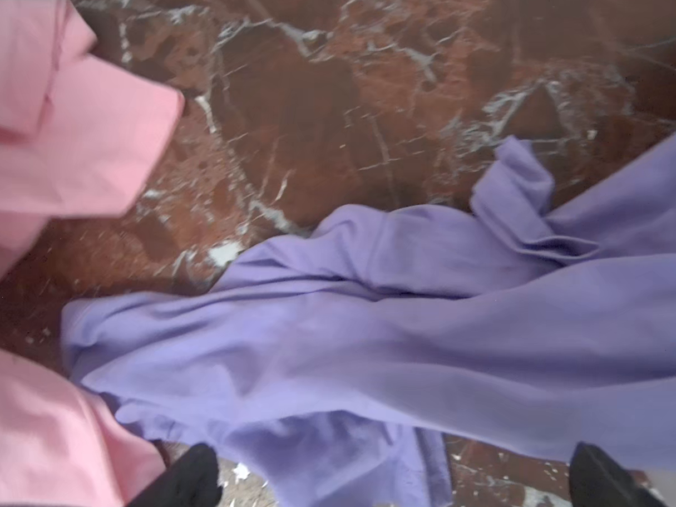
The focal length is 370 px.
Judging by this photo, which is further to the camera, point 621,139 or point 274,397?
point 621,139

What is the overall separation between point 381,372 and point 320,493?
80mm

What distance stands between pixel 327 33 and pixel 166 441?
265 millimetres

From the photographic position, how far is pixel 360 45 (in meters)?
0.258

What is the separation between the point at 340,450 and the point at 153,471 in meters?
0.113

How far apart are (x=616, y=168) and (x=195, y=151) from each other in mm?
280

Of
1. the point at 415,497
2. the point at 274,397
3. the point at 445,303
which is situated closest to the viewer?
the point at 445,303

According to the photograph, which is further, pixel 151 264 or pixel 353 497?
pixel 151 264

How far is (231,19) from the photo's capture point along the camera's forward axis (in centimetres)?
27.4

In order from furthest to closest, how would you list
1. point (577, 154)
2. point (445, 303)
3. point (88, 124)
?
point (88, 124)
point (577, 154)
point (445, 303)

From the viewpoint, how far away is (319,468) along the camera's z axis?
0.196m

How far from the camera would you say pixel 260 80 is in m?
0.266

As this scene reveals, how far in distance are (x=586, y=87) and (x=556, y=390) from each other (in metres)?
0.206

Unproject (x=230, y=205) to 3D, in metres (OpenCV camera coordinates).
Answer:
(-0.068, -0.030, 0.259)

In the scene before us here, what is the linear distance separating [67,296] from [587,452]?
0.295 metres

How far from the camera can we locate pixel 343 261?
206 millimetres

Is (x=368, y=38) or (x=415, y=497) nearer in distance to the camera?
(x=415, y=497)

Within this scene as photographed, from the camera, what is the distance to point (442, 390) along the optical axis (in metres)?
0.137

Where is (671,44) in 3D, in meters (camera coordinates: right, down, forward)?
(0.228, -0.134, 0.225)

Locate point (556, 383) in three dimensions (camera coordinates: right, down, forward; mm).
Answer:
(80, 44, 127)

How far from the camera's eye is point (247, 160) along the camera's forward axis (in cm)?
26.0

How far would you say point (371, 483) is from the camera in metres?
0.209

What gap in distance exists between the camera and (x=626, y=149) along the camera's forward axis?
22.3 centimetres
